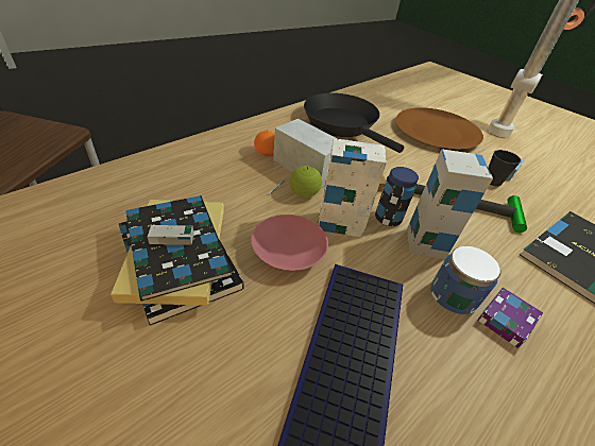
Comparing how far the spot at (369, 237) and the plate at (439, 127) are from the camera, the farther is the plate at (439, 127).
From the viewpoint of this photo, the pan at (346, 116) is 1169mm away.
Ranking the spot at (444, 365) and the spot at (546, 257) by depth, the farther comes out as the spot at (546, 257).
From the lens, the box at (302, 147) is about 842mm away.
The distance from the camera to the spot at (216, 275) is 574mm.
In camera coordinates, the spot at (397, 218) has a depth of 768mm.
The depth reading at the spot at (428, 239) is 702mm.
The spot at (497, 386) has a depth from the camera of 545mm.
